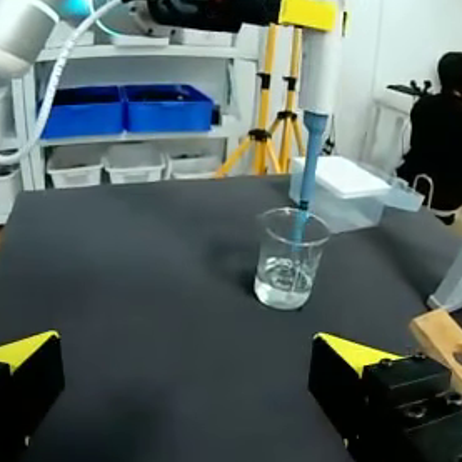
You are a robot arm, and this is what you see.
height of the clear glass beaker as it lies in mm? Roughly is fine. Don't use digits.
Eighty-one millimetres.
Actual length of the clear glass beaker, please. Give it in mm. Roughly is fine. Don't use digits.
Ninety-eight millimetres.
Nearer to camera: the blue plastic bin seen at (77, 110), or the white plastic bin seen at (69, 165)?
The blue plastic bin.
